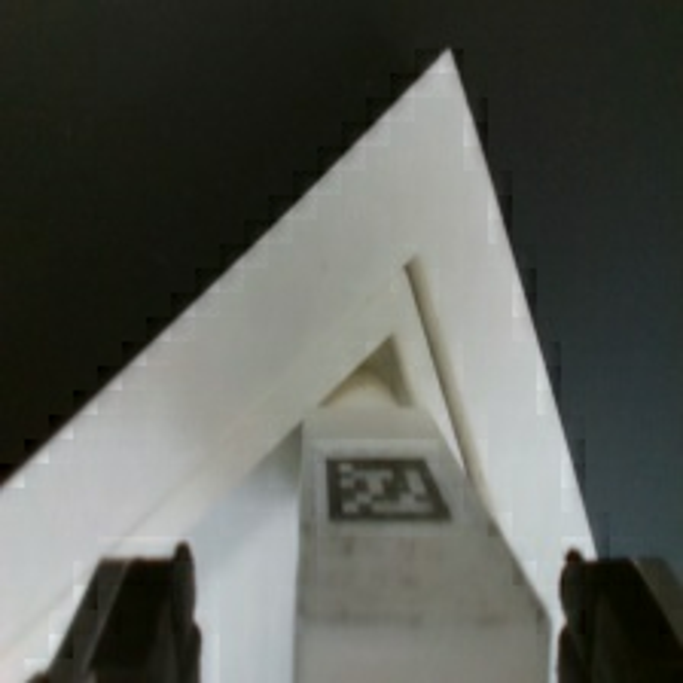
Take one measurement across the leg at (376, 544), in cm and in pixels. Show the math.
Actual size ~ 2.9 cm
Edge pixels: (300, 544), (504, 544)
Size in the image = 504 - 300 = 204 px
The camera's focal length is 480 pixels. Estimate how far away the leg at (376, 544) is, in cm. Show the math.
Distance from the camera = focal length * actual size / size in the image = 480 * 2.9 / 204 = 6.8 cm
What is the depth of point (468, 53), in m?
0.138
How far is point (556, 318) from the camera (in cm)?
14.6
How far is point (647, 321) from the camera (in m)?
0.147
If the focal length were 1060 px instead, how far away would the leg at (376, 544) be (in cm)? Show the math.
Distance from the camera = focal length * actual size / size in the image = 1060 * 2.9 / 204 = 15.1 cm
